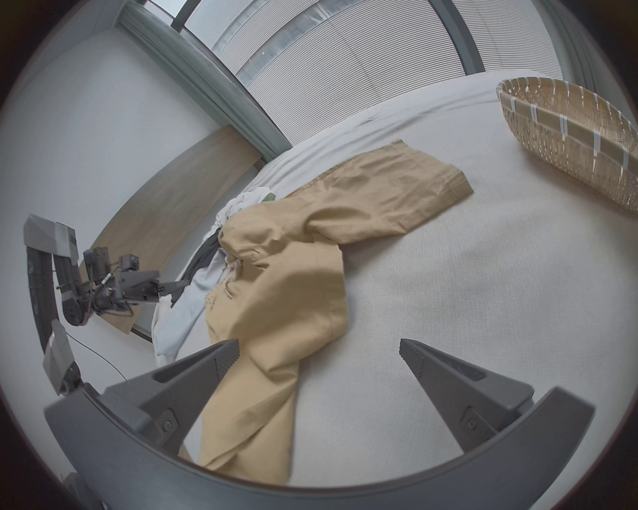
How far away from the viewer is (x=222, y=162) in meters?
1.01

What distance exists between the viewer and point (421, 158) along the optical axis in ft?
0.70

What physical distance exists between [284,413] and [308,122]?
1.45 m

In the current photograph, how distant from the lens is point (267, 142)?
1144 mm

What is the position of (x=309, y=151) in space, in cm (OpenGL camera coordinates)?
(-3.7, 44.0, -66.2)

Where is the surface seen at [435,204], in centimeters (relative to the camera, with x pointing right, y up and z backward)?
(12.0, 5.2, -15.1)

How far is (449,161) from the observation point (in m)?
0.18

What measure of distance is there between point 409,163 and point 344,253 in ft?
0.58

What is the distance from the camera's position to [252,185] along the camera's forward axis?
98.1 centimetres

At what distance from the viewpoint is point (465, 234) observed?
0.12m

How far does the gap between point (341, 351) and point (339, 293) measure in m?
0.05

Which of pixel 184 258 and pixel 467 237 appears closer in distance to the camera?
pixel 467 237

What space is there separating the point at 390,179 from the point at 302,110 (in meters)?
1.21

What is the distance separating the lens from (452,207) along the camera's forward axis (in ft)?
0.47

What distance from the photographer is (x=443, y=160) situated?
0.19 m

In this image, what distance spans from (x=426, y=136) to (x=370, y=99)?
96.2 centimetres

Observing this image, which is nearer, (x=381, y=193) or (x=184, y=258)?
(x=381, y=193)

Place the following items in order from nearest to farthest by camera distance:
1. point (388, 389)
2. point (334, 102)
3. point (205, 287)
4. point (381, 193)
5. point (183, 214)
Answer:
point (388, 389), point (381, 193), point (205, 287), point (183, 214), point (334, 102)

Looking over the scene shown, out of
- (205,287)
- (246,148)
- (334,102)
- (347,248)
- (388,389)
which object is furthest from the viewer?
(246,148)

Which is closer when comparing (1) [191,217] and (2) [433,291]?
(2) [433,291]

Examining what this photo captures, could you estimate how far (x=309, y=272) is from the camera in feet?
0.43

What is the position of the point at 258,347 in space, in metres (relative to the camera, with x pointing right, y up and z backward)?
(-0.052, -0.080, -0.133)

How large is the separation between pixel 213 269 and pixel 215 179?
0.87 meters
